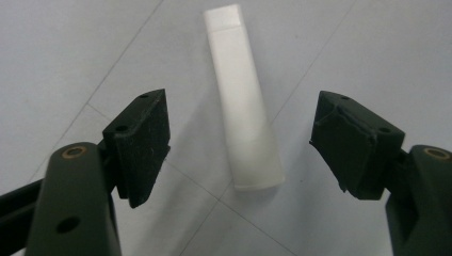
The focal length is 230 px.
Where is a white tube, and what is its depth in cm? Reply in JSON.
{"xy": [253, 155], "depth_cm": 10.7}
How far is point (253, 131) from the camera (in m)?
0.11
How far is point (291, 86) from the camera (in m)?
0.13
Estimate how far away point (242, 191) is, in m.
0.13
